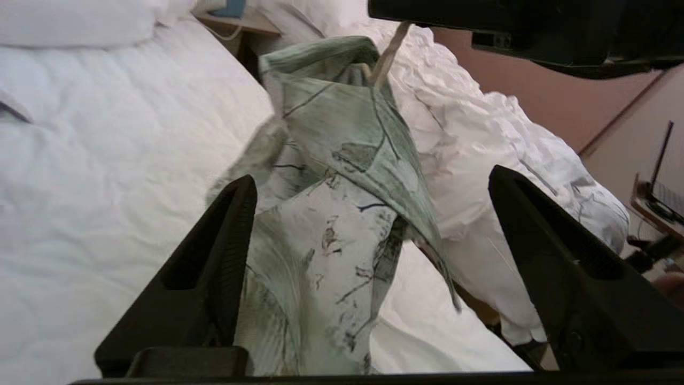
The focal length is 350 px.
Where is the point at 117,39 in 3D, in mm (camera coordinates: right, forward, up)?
(-475, 733, 336)

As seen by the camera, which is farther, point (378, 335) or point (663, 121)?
point (663, 121)

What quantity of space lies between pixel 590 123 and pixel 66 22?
2.571 m

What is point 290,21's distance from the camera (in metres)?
1.548

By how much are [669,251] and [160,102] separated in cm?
150.4

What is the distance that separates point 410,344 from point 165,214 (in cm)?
38.9

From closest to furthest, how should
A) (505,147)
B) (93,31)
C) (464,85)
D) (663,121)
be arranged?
(93,31), (505,147), (464,85), (663,121)

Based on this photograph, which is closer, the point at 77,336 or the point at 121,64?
the point at 77,336

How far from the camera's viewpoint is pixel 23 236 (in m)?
0.385

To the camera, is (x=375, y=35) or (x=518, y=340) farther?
(x=375, y=35)

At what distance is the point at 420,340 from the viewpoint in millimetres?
493

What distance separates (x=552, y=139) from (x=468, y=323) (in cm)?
106.6

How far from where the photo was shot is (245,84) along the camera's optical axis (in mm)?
883

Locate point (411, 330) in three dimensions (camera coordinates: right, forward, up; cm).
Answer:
(10.2, 50.0, -19.3)

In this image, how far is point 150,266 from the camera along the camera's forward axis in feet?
1.393

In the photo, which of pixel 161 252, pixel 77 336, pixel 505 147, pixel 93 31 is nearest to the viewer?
pixel 77 336

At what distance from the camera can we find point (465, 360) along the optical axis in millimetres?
493

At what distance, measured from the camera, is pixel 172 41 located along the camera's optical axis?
88.0cm

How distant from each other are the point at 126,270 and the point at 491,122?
1001 millimetres

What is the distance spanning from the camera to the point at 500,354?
1.779ft

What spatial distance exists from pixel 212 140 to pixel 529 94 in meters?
2.234

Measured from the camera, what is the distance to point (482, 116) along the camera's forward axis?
1050 mm

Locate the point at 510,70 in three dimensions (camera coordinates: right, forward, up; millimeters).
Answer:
(1105, 2242, 824)
